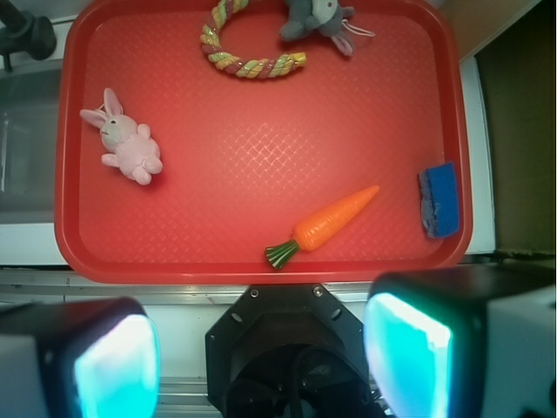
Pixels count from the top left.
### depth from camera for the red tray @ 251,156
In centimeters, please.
Roughly 28.0 cm

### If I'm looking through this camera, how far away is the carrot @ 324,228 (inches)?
Roughly 10.3 in

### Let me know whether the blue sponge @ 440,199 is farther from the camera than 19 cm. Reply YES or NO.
YES

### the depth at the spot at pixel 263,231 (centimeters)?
Roughly 27.7 cm

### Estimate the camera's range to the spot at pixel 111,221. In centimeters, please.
Roughly 27.1 cm

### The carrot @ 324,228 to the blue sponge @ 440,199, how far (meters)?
Roughly 0.113 m

